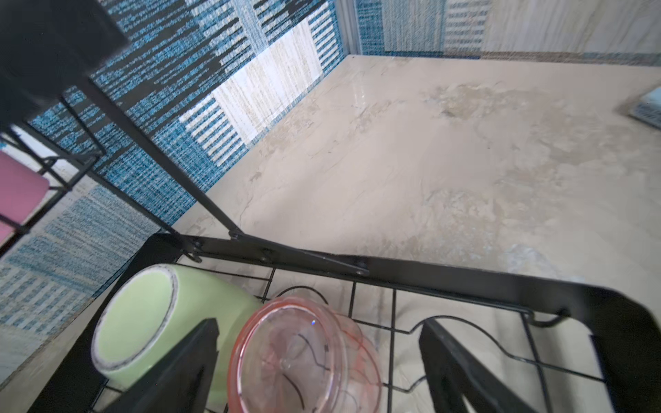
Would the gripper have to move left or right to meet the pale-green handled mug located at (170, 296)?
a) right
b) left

b)

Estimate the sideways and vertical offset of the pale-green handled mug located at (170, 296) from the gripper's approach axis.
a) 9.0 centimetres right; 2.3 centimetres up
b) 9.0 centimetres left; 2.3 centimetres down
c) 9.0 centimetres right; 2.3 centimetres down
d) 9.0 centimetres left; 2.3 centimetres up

b)

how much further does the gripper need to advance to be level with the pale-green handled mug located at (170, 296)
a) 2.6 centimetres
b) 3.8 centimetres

b)

